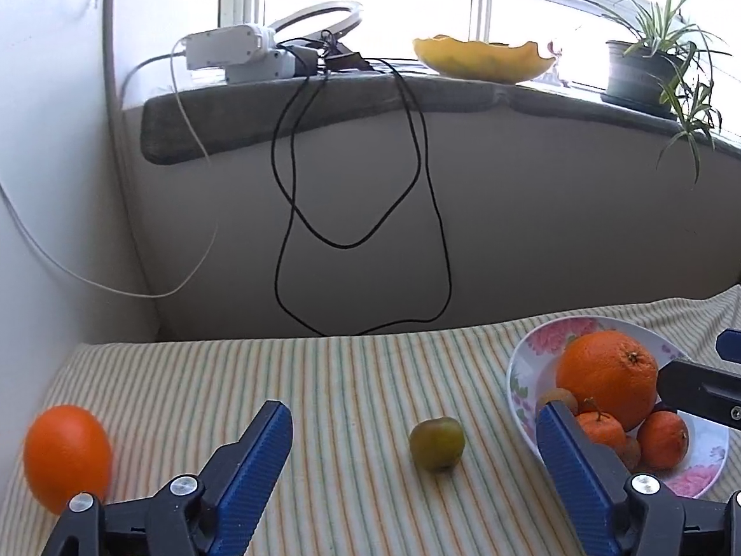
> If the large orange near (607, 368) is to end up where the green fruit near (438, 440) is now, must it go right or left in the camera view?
left
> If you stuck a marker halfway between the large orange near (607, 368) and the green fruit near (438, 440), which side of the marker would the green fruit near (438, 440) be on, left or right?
left
